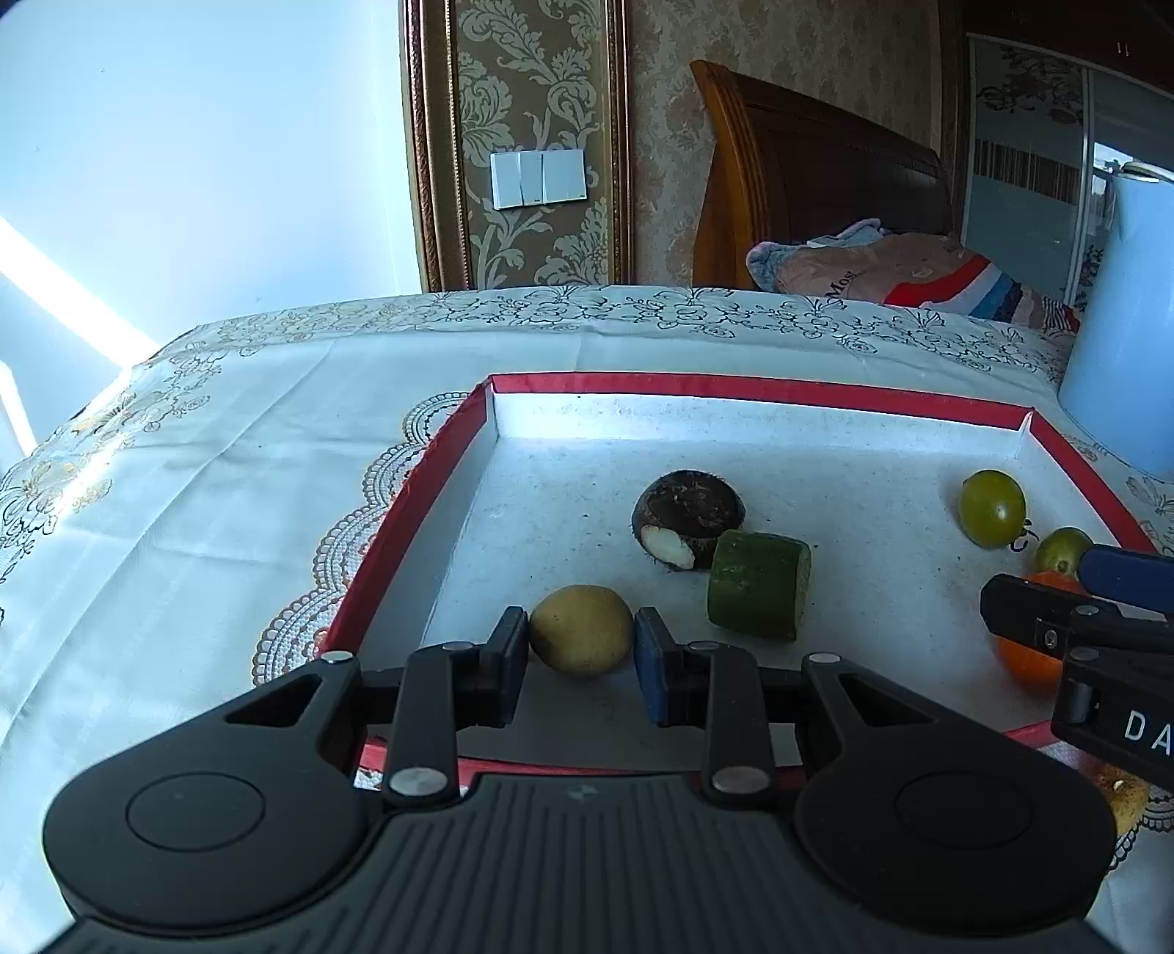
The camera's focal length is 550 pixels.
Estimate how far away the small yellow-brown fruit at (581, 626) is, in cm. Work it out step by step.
Real size ≈ 2.6 cm
Edges: (581, 585), (581, 676)
Apparent size = 676 - 585 = 91 px
Distance = focal length * real size / apparent size = 550 * 2.6 / 91 = 15.7 cm
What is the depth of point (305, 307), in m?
0.528
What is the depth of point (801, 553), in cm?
16.1
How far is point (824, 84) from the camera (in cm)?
116.4
